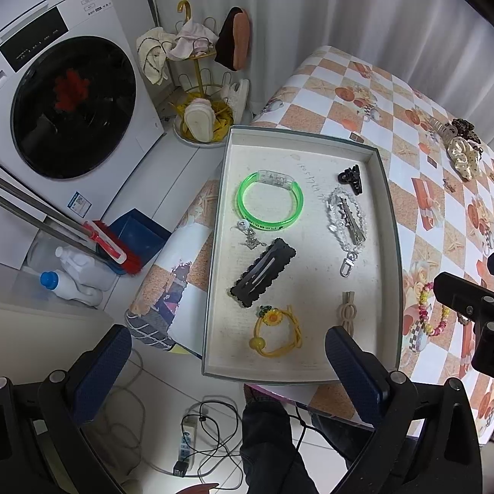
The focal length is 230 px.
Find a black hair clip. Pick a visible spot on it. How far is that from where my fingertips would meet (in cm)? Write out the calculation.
Where the fingertips would meet: at (227, 320), depth ≈ 13.1 cm
Black hair clip: at (260, 275), depth ≈ 24.5 cm
Forward = object depth - fingertip depth = 24.5 - 13.1 = 11.4 cm
Right of the fingertips ≈ 3.4 cm
Down from the fingertips ≈ -1.8 cm
Distance = √(forward² + right² + down²) = √(11.4² + 3.4² + (-1.8)²) = 12.0 cm
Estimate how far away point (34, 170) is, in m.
0.486
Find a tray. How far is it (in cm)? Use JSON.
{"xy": [311, 284], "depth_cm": 24.4}
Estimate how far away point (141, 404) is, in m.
0.720
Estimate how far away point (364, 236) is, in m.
0.251
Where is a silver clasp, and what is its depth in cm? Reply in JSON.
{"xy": [349, 263], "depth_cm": 24.6}
